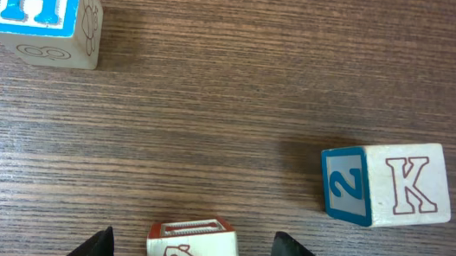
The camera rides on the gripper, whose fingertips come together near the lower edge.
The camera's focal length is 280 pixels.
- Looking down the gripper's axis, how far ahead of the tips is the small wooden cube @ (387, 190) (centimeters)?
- Roughly 1.1 centimeters
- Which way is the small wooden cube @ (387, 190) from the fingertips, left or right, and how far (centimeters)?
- 6.9 centimeters to the right
